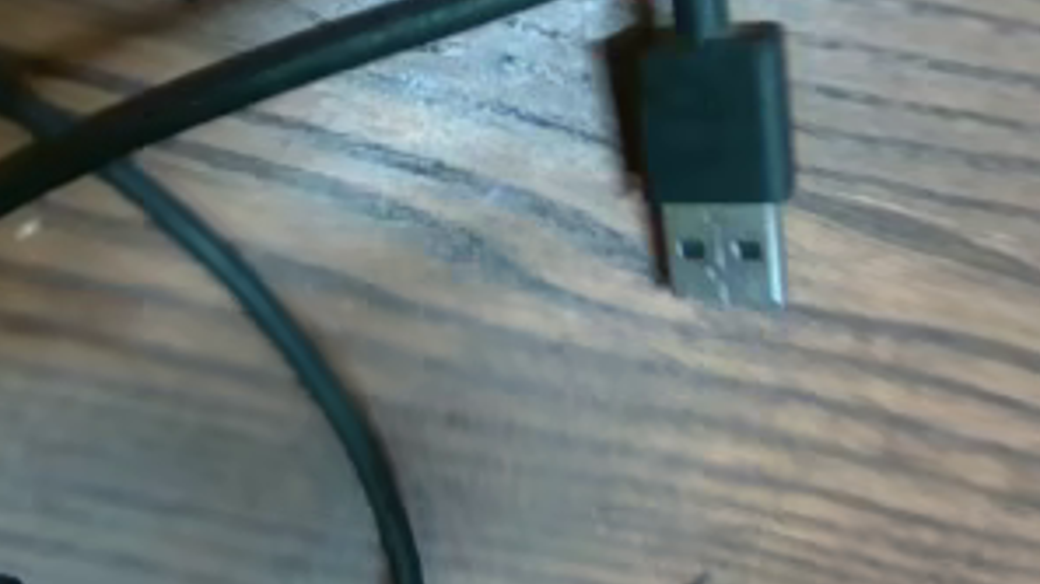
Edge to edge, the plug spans 1.5 cm.
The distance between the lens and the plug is 11.5 cm.
